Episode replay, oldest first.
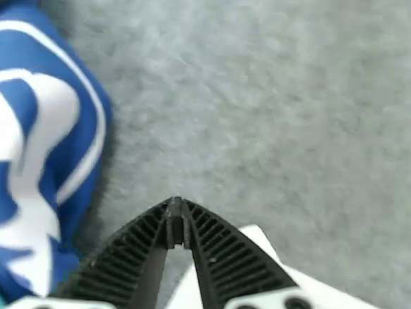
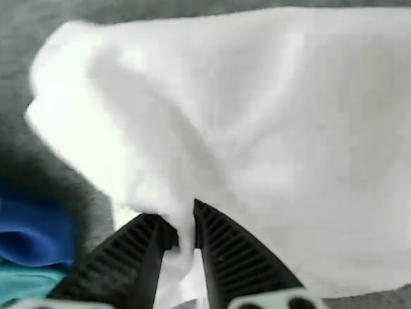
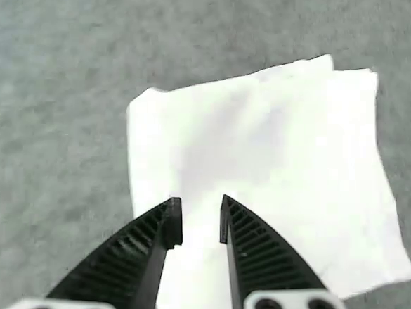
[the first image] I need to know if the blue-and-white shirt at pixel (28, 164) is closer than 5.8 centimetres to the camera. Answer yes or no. no
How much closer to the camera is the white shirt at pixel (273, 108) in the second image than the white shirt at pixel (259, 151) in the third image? 10.1 centimetres
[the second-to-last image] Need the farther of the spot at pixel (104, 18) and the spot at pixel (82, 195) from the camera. the spot at pixel (82, 195)
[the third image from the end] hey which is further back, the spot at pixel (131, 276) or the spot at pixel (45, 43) the spot at pixel (45, 43)
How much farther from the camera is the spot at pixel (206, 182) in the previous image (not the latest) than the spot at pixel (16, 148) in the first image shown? 4.6 centimetres
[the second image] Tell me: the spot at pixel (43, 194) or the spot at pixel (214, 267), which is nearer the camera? the spot at pixel (214, 267)
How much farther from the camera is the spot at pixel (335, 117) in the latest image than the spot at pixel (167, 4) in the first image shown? 11.1 centimetres
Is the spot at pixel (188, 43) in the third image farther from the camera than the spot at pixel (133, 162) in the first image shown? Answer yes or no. yes
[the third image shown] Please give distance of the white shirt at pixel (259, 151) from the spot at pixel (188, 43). 9.8 centimetres
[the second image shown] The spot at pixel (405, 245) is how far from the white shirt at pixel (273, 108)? 10.7 centimetres
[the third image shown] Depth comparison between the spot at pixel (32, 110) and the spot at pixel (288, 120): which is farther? the spot at pixel (288, 120)
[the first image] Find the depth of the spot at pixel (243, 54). 15.4 centimetres
